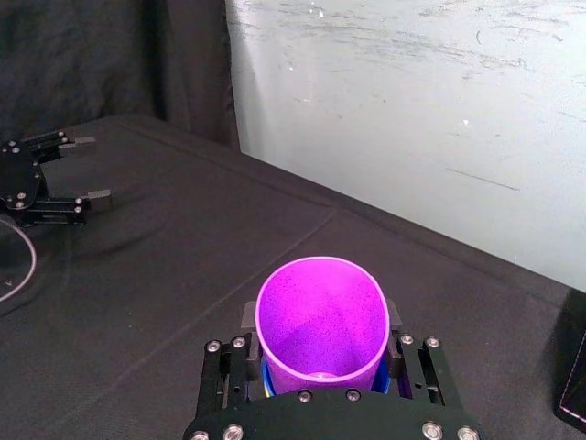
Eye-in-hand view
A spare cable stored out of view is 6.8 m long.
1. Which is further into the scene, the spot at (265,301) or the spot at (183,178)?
the spot at (183,178)
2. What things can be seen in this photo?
A bright purple-pink cup, two black grippers, a dark cloth-covered surface, a scuffed pale panel, a thin cable and a black object at the right edge.
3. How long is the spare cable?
6.8 m
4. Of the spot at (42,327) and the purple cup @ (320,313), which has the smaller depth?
the purple cup @ (320,313)
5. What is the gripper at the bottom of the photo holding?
A purple-pink cup
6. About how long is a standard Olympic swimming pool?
50 metres
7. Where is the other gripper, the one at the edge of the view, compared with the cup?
To the left of the cup
